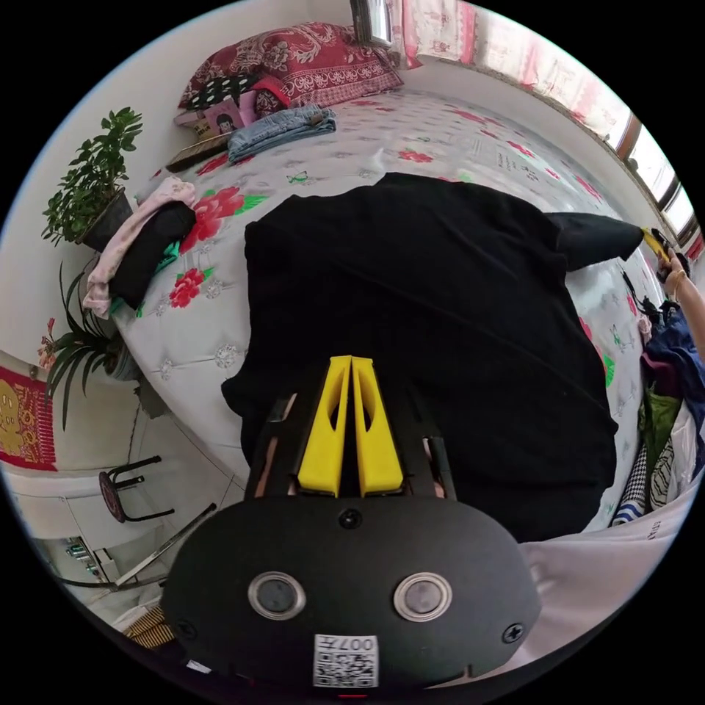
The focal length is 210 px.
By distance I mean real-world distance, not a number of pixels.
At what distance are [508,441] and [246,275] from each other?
0.39 meters

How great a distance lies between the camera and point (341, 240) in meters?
0.24

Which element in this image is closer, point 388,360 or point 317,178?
point 388,360

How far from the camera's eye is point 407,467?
0.210ft

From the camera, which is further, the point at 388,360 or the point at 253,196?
the point at 253,196

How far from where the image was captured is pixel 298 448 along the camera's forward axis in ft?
0.23

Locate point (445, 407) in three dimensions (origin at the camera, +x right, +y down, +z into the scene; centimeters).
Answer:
(8.9, 4.8, 18.9)

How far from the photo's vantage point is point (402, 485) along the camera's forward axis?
0.201 ft

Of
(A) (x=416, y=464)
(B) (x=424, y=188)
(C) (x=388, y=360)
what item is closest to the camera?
(A) (x=416, y=464)

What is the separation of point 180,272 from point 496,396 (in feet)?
1.65

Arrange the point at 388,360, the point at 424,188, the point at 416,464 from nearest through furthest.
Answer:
the point at 416,464, the point at 388,360, the point at 424,188

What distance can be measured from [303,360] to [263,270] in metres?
0.13

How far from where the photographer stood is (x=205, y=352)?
223 mm

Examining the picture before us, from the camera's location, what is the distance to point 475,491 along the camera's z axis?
0.546 feet

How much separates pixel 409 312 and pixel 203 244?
0.37 m

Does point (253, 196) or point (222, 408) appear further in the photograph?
point (253, 196)

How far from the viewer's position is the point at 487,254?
0.763ft

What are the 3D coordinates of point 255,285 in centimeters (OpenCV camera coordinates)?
(-11.9, -8.7, 22.0)

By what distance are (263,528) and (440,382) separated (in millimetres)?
193

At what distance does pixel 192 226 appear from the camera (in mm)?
283

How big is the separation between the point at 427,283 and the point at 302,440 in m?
0.22

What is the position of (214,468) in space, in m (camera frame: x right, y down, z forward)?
(-0.795, 0.620, 0.891)

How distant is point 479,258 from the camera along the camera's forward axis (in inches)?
9.09
